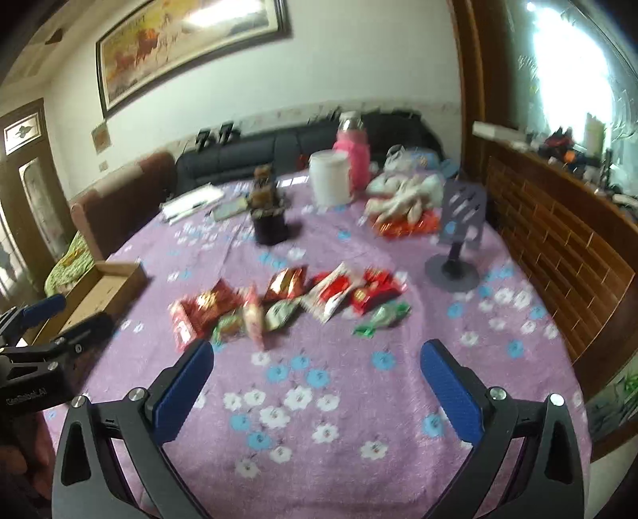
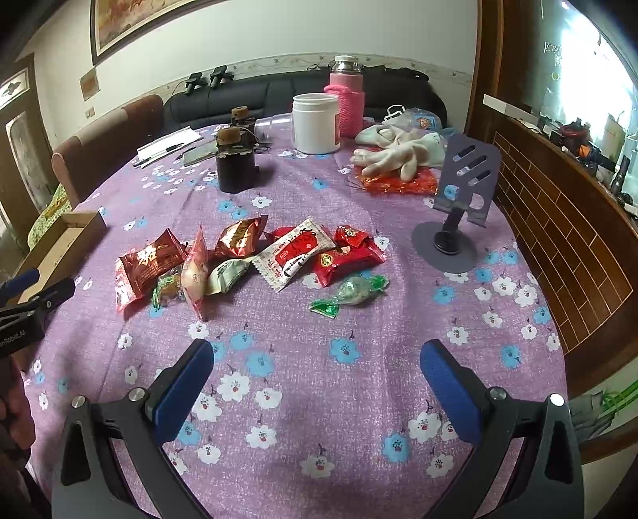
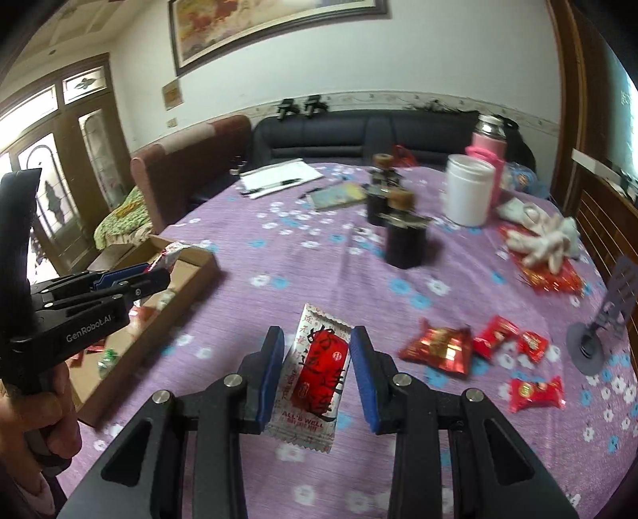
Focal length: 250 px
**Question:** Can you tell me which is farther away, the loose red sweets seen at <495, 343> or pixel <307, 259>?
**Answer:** pixel <307, 259>

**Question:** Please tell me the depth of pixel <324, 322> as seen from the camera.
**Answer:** 125 mm

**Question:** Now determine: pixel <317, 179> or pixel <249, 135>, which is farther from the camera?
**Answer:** pixel <249, 135>

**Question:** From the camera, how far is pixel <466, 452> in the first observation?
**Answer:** 129 mm

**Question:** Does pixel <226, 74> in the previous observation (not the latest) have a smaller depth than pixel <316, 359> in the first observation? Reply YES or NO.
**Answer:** NO

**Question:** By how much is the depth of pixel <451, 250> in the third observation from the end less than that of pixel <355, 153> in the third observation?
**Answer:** 1005 mm

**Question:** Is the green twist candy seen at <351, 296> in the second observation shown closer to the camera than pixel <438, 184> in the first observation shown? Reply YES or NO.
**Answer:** YES

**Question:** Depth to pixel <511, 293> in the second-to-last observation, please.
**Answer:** 191 mm

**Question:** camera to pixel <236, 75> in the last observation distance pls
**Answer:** 1423 mm

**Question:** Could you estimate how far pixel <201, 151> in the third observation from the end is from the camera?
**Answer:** 1469 mm

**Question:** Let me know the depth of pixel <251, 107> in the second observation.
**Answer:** 1194 mm

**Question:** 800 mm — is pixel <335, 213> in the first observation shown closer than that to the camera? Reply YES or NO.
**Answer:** YES

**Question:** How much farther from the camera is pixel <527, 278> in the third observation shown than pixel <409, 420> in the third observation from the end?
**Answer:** 69 mm

